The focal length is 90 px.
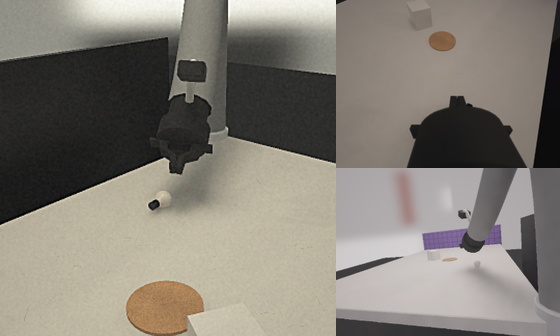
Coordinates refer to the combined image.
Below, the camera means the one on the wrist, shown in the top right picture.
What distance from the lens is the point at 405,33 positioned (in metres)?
0.30

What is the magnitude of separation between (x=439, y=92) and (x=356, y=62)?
0.804 ft

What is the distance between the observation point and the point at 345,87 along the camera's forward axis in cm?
21.2

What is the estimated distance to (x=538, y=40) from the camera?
32.4 centimetres

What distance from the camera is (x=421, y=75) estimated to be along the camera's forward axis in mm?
237

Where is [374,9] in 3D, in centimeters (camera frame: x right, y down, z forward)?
(-29.2, -29.9, 35.1)

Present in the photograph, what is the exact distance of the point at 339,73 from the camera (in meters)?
0.23

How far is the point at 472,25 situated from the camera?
0.34 m

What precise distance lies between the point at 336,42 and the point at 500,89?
503mm

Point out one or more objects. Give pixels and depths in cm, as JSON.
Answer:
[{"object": "coaster", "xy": [441, 41], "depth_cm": 29.0}]

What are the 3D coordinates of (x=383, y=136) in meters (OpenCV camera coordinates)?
(-0.128, 0.105, 0.175)

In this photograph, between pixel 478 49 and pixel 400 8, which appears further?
pixel 400 8

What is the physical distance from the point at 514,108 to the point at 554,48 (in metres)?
0.71

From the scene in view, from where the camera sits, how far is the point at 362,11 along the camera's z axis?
0.34 m

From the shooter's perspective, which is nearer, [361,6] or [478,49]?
[478,49]

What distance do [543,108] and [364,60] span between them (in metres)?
0.73

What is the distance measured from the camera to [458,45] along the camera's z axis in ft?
0.96

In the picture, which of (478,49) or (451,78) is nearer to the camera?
(451,78)
